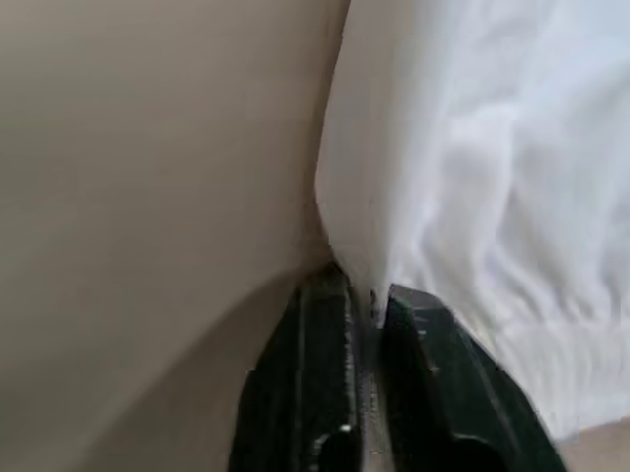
The range from the camera to the spot at <544, 200> is 11cm.
Taking depth into account, the spot at <628, 295> and the spot at <296, 30> are 10cm apart.
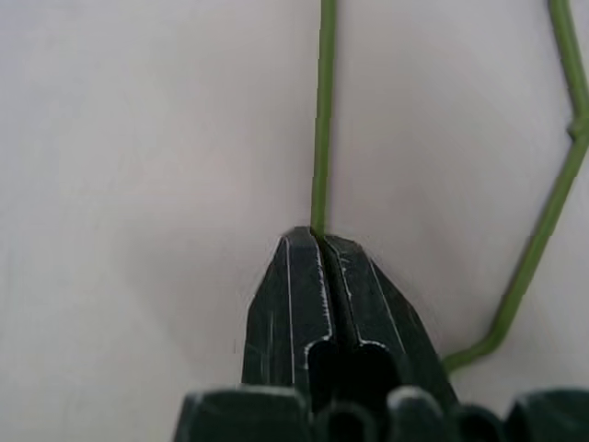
The range from the camera to the spot at <421, 186> is 10cm.
Taking depth into account, the spot at <352, 95> and the spot at <327, 122> are 1cm apart.
